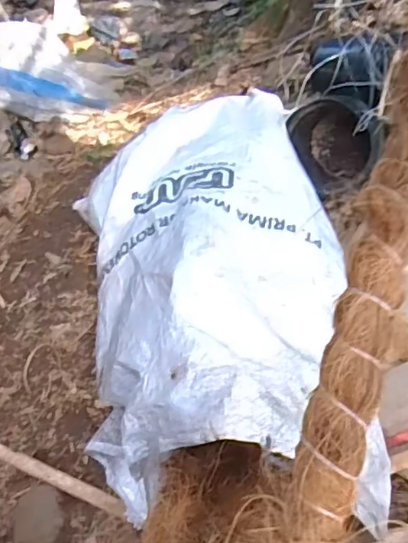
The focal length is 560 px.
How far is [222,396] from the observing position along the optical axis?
0.518m

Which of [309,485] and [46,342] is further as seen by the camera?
[46,342]

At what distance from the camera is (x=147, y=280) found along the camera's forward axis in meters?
0.709

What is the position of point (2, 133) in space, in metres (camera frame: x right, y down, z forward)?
(-0.510, -0.351, 1.429)

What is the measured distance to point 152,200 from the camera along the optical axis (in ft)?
2.839

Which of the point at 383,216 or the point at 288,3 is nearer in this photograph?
the point at 383,216

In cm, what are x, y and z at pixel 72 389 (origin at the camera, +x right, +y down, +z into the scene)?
(-22.3, 20.1, 94.0)

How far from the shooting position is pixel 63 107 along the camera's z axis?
1579 millimetres

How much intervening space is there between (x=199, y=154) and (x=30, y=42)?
935 millimetres

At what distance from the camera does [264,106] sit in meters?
1.057

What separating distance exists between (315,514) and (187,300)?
0.355 metres

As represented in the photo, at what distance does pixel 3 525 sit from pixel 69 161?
0.856 meters

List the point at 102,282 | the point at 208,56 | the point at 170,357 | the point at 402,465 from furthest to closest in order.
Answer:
the point at 208,56 > the point at 102,282 > the point at 402,465 > the point at 170,357

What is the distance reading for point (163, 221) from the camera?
31.55 inches

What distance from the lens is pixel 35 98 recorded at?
1.568 m

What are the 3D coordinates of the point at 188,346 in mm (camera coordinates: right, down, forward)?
(-16, 75, 558)

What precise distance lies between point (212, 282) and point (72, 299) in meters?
0.482

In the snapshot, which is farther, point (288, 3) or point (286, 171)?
point (288, 3)

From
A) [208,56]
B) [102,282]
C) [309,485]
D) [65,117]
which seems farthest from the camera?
[208,56]

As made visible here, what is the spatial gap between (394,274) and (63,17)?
2304mm

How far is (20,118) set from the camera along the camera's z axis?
4.929 feet

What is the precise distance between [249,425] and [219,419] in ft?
0.089

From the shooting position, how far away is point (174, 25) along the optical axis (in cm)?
230.8
